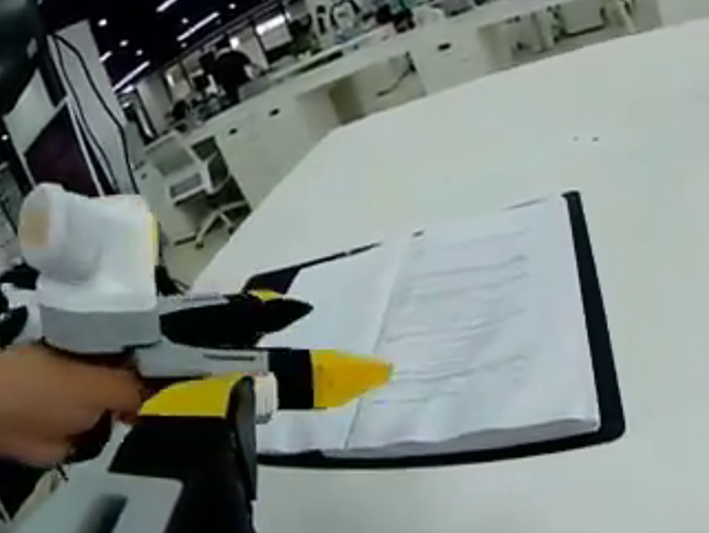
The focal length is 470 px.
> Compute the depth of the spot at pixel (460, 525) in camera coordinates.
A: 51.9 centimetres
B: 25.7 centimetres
B
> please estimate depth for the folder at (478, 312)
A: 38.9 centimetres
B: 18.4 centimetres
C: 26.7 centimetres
A
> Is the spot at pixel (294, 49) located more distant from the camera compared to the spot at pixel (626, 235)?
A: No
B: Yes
B
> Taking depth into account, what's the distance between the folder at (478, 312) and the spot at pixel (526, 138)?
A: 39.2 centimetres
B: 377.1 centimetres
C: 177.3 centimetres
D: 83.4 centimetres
A
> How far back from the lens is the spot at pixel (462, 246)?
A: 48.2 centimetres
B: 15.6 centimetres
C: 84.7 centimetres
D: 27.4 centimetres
A
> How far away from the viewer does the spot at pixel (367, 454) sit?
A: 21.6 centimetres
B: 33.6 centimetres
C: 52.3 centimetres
B
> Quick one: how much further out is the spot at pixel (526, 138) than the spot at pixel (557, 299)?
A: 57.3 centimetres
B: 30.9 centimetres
B
